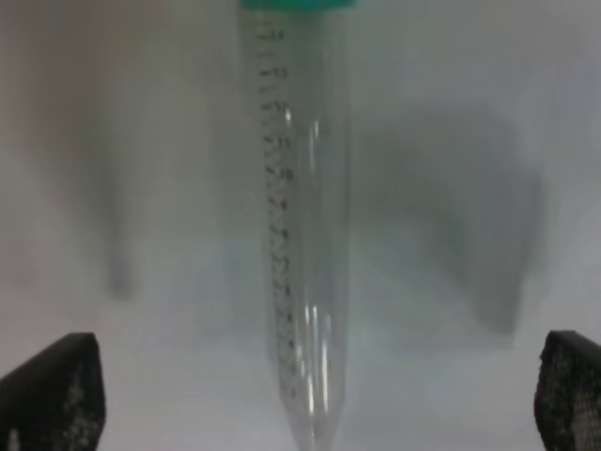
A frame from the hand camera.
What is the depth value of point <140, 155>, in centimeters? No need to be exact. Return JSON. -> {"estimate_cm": 13}
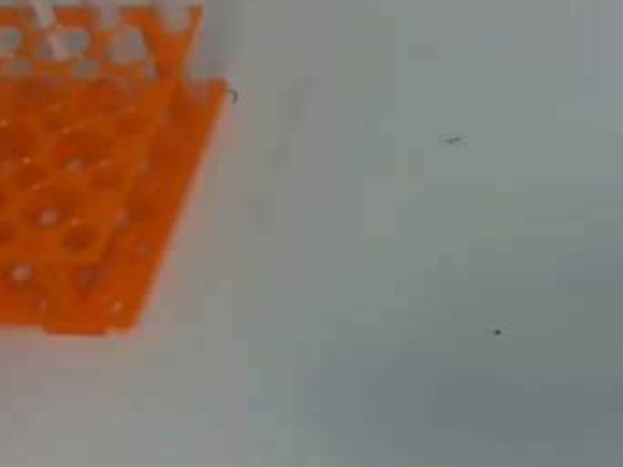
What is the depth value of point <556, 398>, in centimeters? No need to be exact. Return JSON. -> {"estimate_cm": 43}
